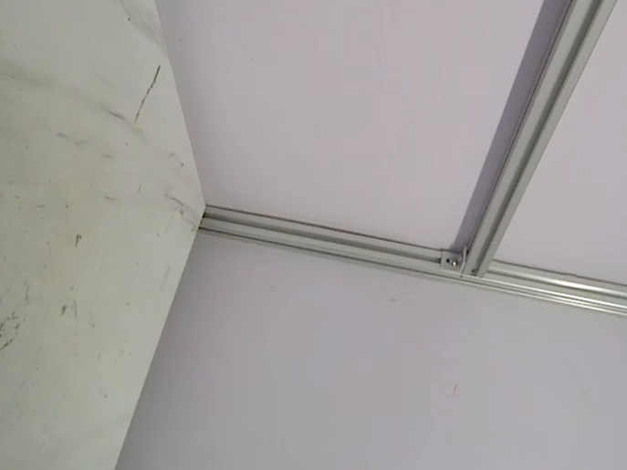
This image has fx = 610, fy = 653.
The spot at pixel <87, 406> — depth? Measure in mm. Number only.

592

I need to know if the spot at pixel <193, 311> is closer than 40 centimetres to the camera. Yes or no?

no

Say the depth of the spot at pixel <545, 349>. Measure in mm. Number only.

836

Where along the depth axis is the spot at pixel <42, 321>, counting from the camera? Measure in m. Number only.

0.482

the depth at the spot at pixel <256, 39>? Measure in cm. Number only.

63.0

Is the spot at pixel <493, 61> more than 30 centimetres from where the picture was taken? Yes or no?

yes

